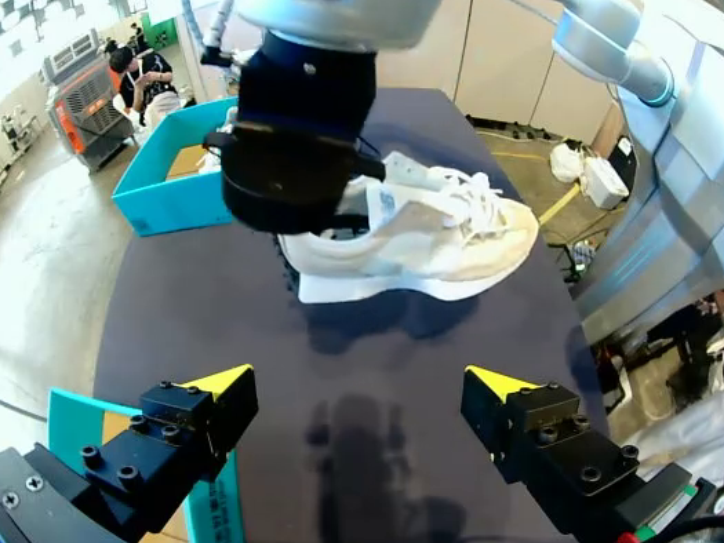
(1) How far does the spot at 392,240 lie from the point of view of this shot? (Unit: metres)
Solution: 0.241 m
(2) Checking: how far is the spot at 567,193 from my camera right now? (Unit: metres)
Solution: 1.847 m
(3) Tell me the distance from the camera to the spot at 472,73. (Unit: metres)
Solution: 1.798 m
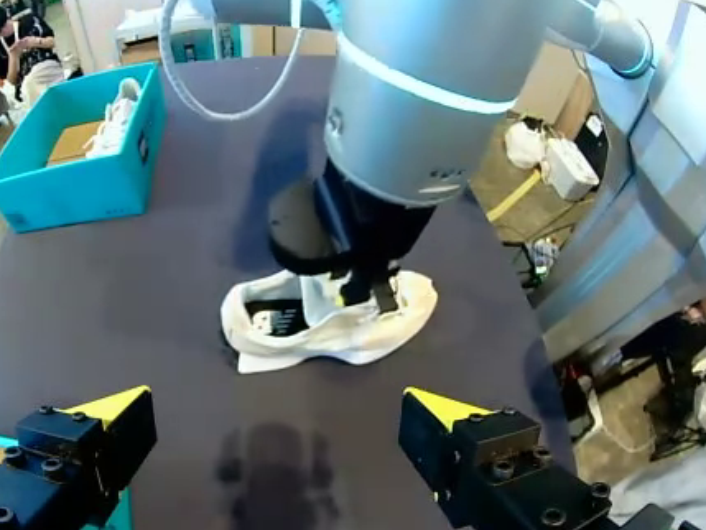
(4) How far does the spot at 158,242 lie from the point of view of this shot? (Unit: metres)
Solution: 0.494 m
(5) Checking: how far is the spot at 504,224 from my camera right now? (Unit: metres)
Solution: 1.853 m
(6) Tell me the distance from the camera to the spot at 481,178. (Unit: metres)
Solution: 2.049 m
